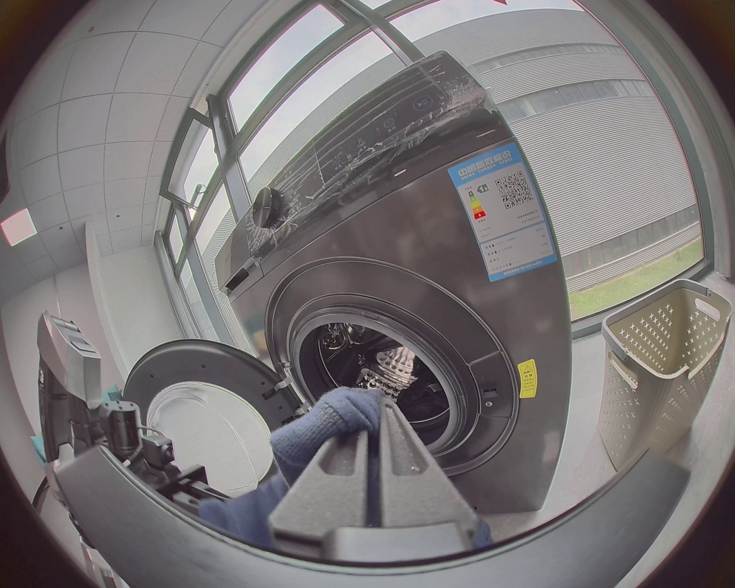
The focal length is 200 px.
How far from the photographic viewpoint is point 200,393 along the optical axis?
0.299 metres

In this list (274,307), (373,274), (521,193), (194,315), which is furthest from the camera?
(194,315)

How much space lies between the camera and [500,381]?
194 millimetres

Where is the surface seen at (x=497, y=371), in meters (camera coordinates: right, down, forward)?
(0.146, 0.089, 0.192)

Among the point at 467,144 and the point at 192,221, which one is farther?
the point at 192,221

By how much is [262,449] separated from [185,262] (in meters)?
3.017

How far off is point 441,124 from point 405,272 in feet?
0.486

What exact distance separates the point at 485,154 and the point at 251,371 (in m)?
0.491

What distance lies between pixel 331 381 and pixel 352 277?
0.997 ft

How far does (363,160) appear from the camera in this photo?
0.179m

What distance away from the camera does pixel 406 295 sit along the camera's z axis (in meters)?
0.220

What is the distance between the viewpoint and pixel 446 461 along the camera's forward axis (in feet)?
0.907

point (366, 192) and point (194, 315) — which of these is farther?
point (194, 315)

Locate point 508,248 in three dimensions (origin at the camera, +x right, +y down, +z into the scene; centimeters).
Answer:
(12.5, -4.0, 15.2)

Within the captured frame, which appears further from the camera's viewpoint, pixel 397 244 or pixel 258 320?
pixel 258 320

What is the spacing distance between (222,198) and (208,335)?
2003 mm

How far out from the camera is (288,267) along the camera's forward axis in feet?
0.936

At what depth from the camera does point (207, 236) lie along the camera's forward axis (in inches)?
72.52

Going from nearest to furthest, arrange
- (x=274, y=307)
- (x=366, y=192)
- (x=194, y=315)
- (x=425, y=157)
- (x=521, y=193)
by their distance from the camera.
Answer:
1. (x=521, y=193)
2. (x=425, y=157)
3. (x=366, y=192)
4. (x=274, y=307)
5. (x=194, y=315)

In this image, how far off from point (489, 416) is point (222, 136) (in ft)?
7.564

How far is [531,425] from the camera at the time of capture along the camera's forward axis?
0.593ft

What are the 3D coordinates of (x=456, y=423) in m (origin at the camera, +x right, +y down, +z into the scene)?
(0.126, 0.187, 0.239)

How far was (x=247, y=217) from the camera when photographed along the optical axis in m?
0.304
